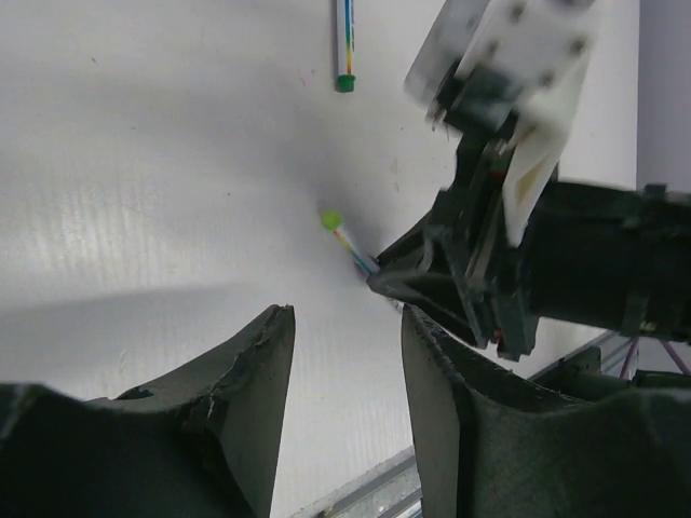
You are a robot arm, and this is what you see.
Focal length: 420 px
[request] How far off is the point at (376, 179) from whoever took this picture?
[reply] About 27.4 cm from the camera.
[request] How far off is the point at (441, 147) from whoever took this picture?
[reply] About 31.7 cm from the camera.
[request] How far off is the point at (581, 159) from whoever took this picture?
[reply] About 49.6 cm from the camera.
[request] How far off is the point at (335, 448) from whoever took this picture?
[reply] About 26.1 cm from the camera.
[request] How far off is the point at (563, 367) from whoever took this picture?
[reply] About 48.7 cm from the camera.
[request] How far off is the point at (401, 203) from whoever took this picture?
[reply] About 29.1 cm from the camera.
